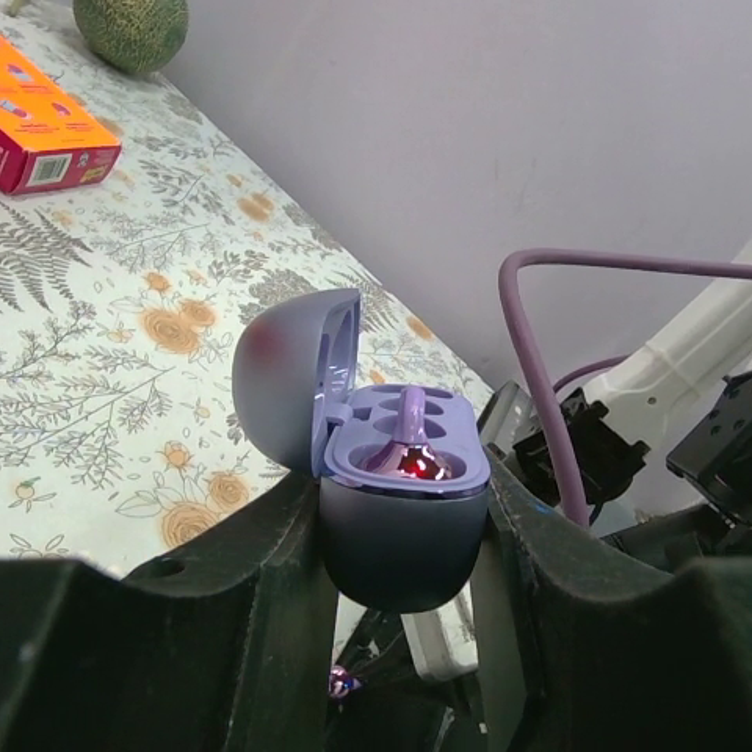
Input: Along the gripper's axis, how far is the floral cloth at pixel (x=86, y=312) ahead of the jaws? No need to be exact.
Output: 21cm
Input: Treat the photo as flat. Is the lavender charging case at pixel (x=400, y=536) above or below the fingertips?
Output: below
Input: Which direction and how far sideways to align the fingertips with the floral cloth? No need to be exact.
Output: left 22cm
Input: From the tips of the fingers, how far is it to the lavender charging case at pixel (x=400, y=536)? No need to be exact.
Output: 6cm
